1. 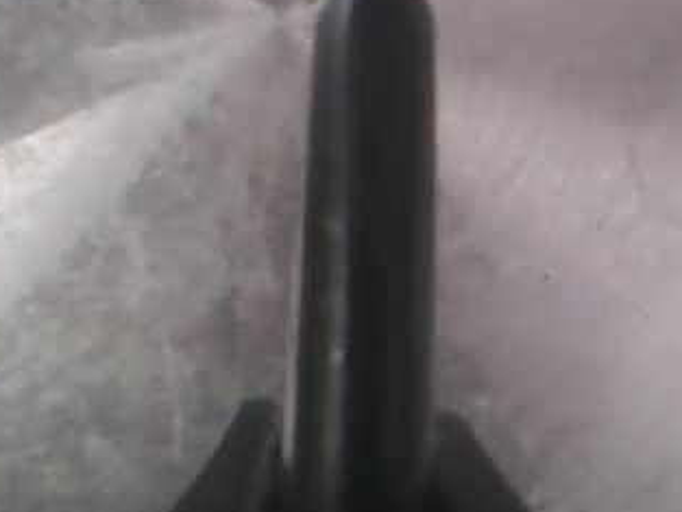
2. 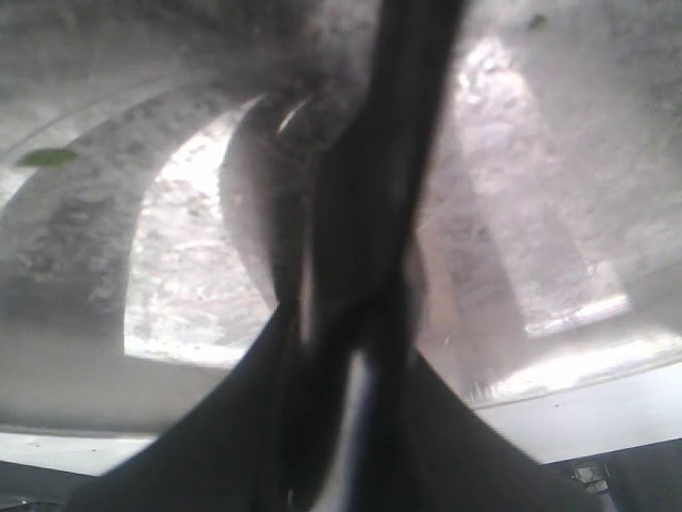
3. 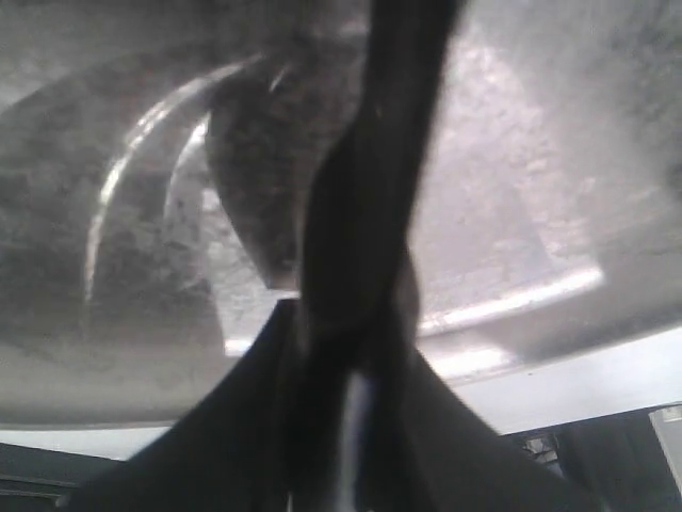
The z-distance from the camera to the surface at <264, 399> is 8.0 centimetres.
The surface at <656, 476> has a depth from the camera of 276.7 centimetres.
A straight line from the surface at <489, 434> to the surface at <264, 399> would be 3.3 centimetres long.
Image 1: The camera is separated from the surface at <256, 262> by 14.8 centimetres.
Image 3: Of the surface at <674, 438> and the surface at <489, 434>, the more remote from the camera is the surface at <674, 438>.
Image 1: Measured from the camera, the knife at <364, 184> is 10.8 centimetres away.
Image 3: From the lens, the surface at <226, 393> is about 8.1 centimetres away.
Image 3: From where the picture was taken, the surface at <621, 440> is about 290.8 centimetres away.
